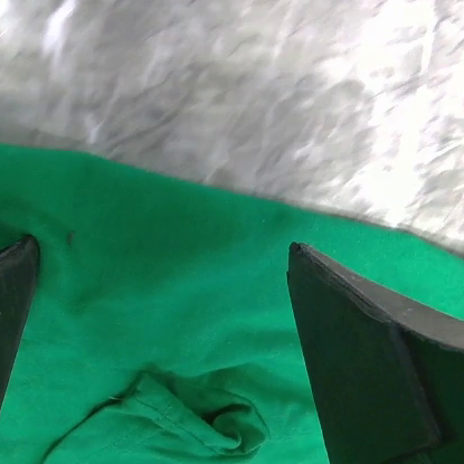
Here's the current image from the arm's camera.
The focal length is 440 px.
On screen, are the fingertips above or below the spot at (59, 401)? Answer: above
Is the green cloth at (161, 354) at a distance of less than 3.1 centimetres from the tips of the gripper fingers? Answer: no
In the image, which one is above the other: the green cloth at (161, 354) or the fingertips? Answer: the fingertips
